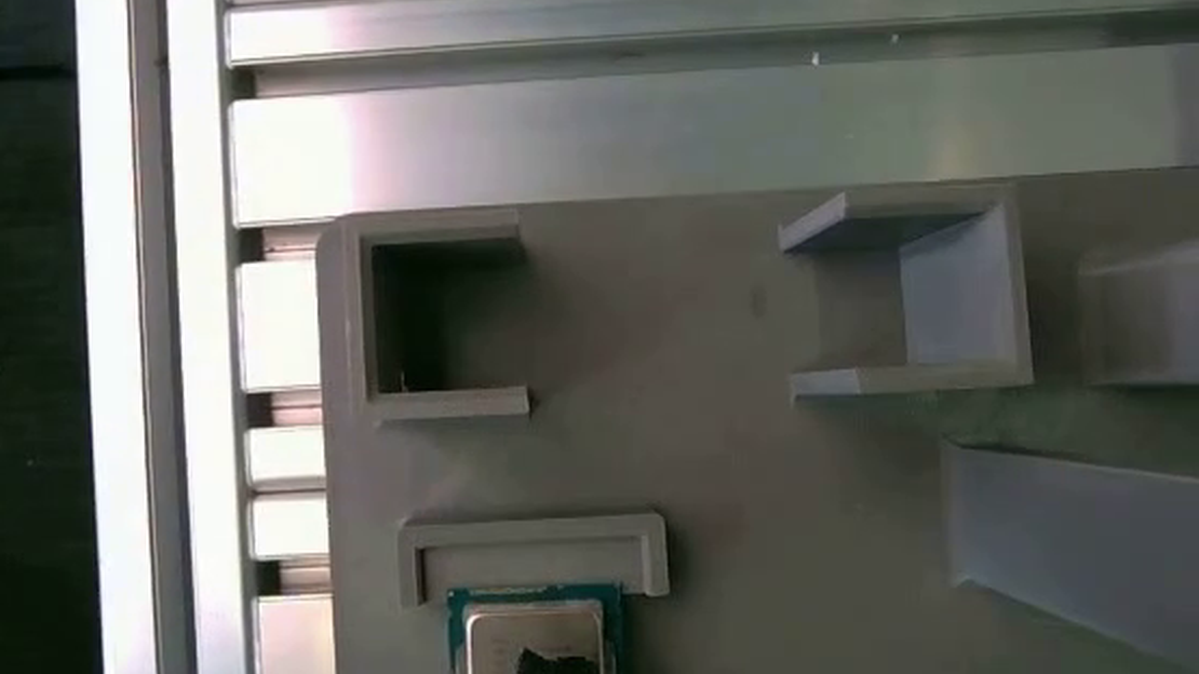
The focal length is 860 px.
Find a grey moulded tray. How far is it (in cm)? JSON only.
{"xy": [919, 264], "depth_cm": 18.6}
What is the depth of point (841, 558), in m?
0.19
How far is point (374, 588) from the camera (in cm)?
19.5
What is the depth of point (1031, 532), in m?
0.17
